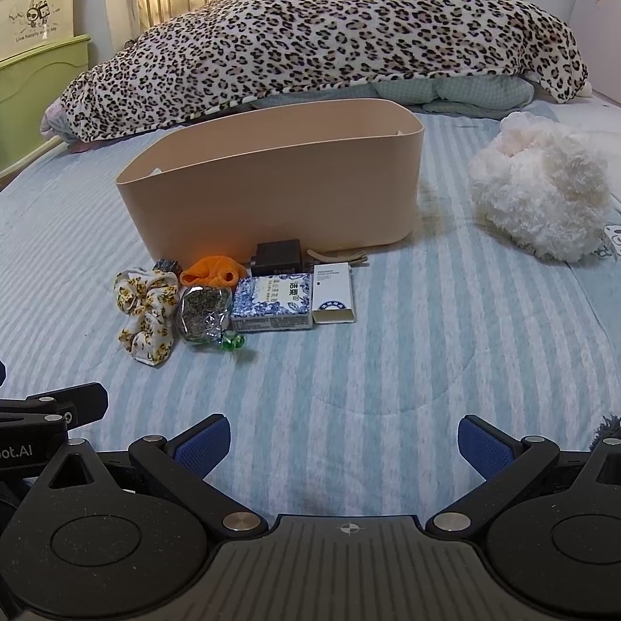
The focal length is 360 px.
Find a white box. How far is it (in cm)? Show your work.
Position in the image: (333, 294)
Edge pixels: (312, 295), (352, 292)
Size in pixels = sqrt((352 - 312)^2 + (295 - 292)^2) = 40 px
Real size: about 3.2 cm
Depth = focal length * real size / size in pixels = 360 * 3.2 / 40 = 28.8 cm
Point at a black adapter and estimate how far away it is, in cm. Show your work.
Position in the image: (278, 258)
Edge pixels: (251, 260), (301, 255)
Size in pixels = sqrt((301 - 251)^2 + (260 - 255)^2) = 50 px
Real size: about 4.3 cm
Depth = focal length * real size / size in pixels = 360 * 4.3 / 50 = 31.0 cm
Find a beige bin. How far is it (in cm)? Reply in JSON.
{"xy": [275, 191], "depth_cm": 27.1}
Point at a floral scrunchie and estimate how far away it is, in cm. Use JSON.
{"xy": [144, 311], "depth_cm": 25.9}
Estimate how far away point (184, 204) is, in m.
0.267
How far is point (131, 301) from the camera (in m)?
0.259
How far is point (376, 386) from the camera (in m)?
0.248
